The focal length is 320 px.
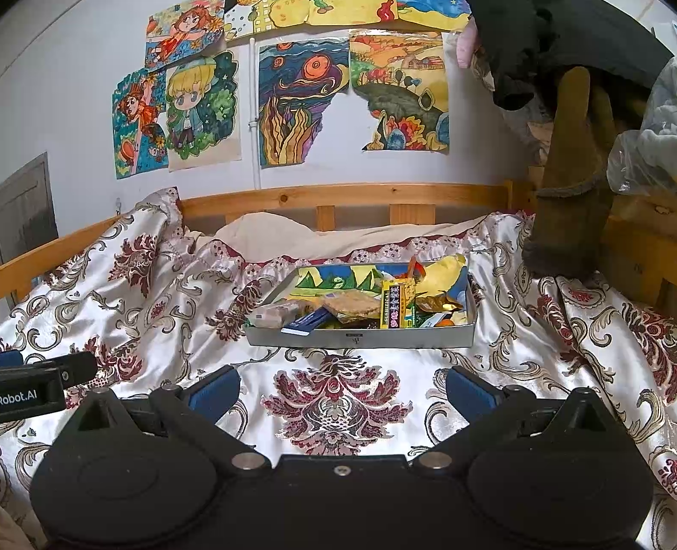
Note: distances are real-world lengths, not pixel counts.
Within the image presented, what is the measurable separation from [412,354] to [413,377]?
0.04 meters

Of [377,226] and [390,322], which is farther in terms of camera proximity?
[377,226]

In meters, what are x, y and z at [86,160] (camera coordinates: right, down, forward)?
(-0.963, -0.456, 0.880)

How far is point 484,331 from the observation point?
0.44 meters

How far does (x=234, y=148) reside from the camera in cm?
84.4

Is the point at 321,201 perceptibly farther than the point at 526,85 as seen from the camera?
Yes

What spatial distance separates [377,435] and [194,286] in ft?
1.53

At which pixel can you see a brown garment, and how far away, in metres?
(570, 168), 0.362 metres

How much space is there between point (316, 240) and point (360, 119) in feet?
1.17

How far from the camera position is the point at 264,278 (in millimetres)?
681

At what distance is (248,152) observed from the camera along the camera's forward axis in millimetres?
846

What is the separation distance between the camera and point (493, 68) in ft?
1.41

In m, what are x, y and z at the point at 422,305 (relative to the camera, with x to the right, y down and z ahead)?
(0.127, 0.045, 0.469)

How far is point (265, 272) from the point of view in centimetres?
71.5

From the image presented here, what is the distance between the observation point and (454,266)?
1.954ft

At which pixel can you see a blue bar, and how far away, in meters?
(307, 321), 0.484 meters

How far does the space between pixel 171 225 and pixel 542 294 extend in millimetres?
812

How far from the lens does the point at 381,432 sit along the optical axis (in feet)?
1.01

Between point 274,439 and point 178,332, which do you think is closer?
point 274,439

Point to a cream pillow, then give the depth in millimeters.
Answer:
(275,236), 789 millimeters

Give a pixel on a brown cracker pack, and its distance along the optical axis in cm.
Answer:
(350, 304), 49.1 cm

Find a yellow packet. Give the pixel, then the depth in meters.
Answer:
(392, 304), 0.466 meters

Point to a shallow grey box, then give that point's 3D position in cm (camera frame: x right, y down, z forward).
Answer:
(360, 338), at (3.1, 8.8, 43.8)
